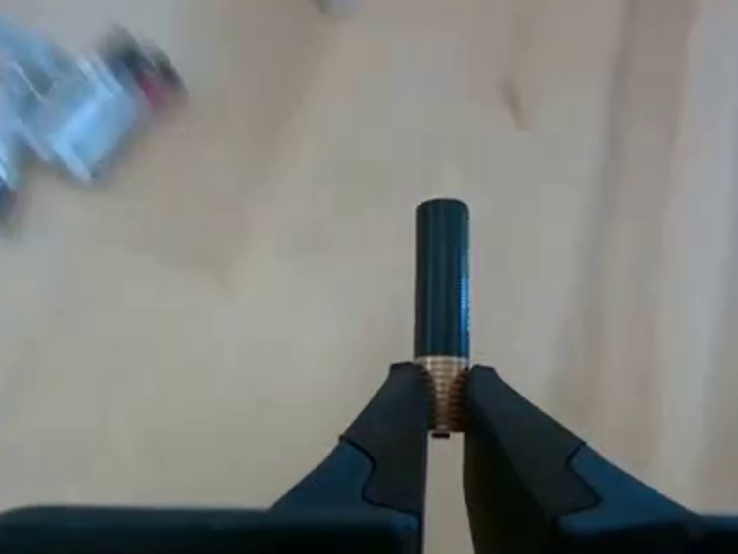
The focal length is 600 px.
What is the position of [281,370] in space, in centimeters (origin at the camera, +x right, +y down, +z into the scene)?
(-2.4, 2.6, 16.3)

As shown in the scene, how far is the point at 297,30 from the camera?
0.199 meters

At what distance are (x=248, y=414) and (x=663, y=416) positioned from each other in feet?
0.391

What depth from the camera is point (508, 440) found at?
2.94 inches

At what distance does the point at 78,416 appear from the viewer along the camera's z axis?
0.153 m

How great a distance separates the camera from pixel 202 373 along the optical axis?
16.0 cm

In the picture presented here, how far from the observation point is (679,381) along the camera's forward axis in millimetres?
177

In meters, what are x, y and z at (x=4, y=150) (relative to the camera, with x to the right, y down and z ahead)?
(-0.104, -0.036, 0.169)

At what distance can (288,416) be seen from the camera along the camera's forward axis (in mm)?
160

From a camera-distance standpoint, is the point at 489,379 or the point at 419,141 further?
the point at 419,141

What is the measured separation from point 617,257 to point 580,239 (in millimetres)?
13

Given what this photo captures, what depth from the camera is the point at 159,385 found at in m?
0.158

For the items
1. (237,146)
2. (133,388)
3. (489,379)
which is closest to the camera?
(489,379)

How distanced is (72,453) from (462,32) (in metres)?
0.177

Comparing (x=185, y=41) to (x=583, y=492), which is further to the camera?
(x=185, y=41)

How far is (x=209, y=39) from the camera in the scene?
193 mm

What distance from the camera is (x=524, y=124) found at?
0.198 metres

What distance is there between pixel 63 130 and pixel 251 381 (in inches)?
3.55

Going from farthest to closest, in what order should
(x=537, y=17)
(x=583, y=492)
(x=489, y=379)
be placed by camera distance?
1. (x=537, y=17)
2. (x=489, y=379)
3. (x=583, y=492)

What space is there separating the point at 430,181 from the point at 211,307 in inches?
3.01

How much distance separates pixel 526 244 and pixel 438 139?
1.72 inches

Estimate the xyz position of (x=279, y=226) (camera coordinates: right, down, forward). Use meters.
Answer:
(-0.026, -0.015, 0.176)
